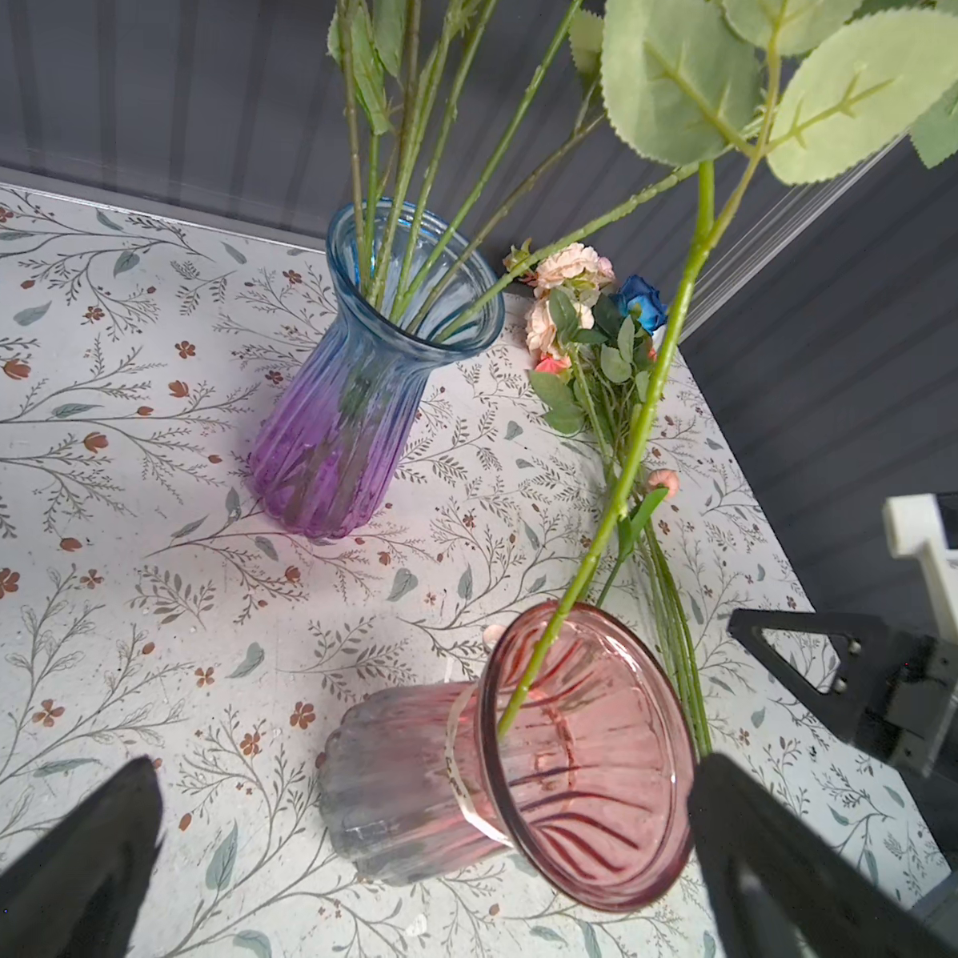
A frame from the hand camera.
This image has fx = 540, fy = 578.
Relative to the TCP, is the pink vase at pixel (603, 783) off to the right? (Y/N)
Y

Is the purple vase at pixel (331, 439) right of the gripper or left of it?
left

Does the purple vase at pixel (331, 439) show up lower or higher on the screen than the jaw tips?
higher

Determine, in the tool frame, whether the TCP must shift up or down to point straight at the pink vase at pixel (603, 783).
down

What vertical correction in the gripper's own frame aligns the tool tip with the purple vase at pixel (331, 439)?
4.3 cm down

